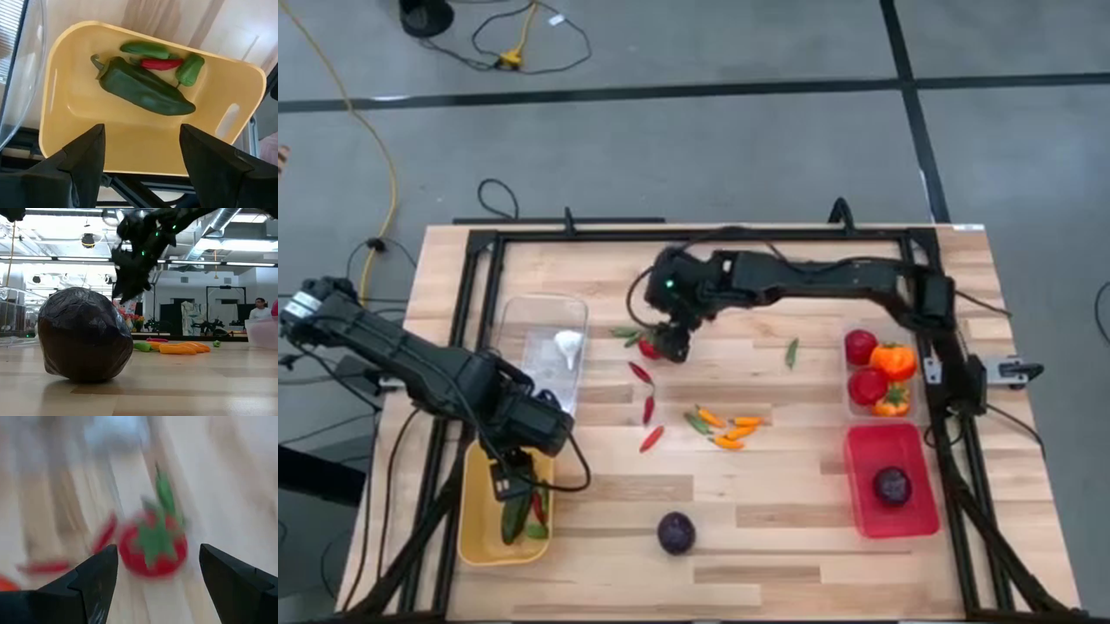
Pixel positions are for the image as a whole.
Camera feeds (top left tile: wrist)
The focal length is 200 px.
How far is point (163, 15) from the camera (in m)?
0.219
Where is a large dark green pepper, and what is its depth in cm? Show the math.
Location: (145, 92)
Edge pixels: (94, 64), (191, 112)
Size in pixels = √((191 − 94)² + (112 − 64)²) = 108 px
True size ≈ 13.1 cm
Depth = focal length × true size ÷ size in pixels = 200 × 13.1 ÷ 108 = 24.3 cm
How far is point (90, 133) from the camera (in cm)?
9.3
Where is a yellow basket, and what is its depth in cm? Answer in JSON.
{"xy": [110, 140], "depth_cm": 24.7}
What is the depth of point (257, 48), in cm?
26.1
